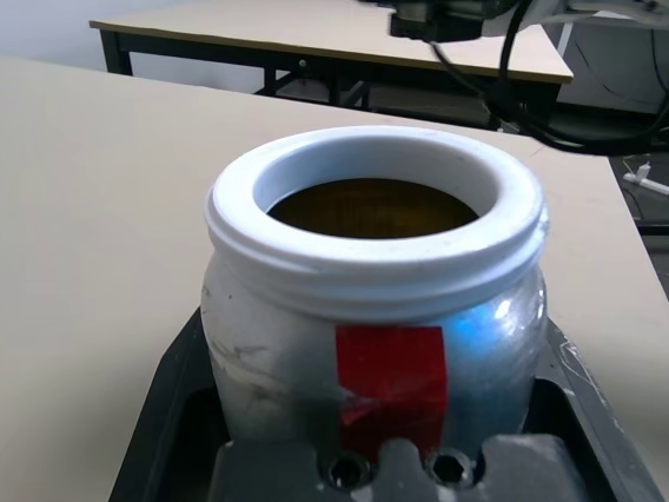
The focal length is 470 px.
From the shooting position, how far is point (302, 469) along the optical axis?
0.198ft

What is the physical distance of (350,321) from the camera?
0.065 metres

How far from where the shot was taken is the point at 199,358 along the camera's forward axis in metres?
0.087

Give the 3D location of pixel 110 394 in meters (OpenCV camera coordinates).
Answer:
(-0.114, 0.073, 0.233)

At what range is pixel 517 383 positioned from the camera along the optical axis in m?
0.075

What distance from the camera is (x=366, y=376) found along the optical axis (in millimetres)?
65

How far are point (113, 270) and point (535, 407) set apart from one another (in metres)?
0.299

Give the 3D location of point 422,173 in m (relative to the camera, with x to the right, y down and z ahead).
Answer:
(0.018, -0.016, 0.095)

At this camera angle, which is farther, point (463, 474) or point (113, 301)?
point (113, 301)

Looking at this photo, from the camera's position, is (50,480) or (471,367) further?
(50,480)

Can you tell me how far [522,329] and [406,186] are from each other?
3.8 cm

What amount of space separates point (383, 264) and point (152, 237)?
32.9 cm

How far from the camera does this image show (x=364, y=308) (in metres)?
0.064

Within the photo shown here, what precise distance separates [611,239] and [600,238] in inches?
0.47

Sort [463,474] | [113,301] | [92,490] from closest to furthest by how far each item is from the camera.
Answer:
[463,474] < [92,490] < [113,301]

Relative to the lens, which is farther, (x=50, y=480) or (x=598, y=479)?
(x=50, y=480)

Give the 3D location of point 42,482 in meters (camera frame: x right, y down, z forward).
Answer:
(-0.124, 0.098, 0.191)

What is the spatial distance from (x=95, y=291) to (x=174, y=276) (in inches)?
2.00

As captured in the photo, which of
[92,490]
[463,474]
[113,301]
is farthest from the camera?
[113,301]

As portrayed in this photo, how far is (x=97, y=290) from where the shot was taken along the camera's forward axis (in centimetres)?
29.7

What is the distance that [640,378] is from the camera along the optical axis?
0.294 metres

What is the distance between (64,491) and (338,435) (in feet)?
0.596

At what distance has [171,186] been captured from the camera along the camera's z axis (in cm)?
43.0
